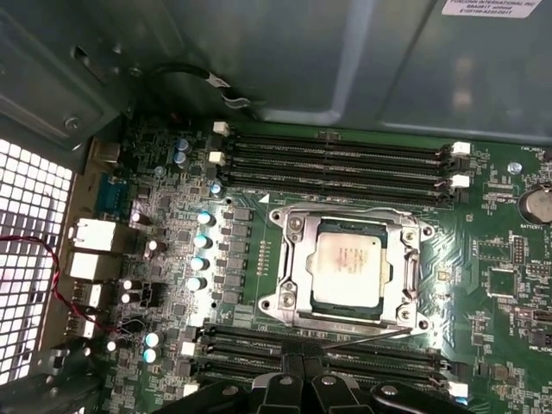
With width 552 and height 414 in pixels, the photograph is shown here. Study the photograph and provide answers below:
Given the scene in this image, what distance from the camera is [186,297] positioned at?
0.214m

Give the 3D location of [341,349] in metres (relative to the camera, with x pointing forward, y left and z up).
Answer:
(0.200, -0.039, -0.081)

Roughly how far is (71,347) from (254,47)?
0.199 meters

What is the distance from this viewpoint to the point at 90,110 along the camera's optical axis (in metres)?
0.170

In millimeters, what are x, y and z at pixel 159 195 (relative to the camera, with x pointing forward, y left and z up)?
(228, 77, 11)

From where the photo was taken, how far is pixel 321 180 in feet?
0.724

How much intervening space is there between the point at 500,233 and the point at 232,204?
0.551ft

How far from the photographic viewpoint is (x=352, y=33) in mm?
143

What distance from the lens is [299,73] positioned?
0.181 m

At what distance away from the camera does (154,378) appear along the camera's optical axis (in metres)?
0.207

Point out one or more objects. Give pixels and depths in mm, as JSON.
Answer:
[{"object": "cpu", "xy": [349, 261], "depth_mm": 203}, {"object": "cover", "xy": [407, 280], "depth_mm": 202}]

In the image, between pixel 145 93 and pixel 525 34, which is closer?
pixel 525 34

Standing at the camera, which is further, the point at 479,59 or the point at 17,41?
the point at 479,59

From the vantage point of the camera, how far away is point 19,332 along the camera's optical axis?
0.168 m

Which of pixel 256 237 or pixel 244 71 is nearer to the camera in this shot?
pixel 244 71

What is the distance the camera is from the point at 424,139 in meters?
0.220

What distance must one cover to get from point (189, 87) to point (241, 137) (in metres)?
0.046

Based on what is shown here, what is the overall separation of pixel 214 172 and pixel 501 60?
0.505 ft
